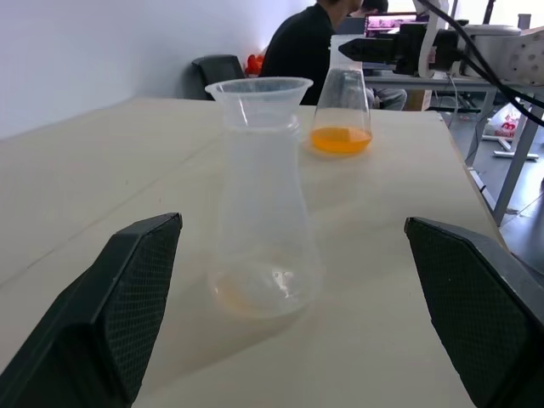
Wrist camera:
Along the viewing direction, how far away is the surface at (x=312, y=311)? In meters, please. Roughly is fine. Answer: 0.22
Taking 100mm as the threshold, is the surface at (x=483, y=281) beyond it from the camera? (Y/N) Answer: N
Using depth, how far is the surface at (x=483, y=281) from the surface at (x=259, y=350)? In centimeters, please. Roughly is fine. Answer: 15
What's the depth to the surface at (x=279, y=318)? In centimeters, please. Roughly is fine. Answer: 21
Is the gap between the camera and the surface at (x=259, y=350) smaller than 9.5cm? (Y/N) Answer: N
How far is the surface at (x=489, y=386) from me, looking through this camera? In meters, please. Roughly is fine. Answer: 0.06
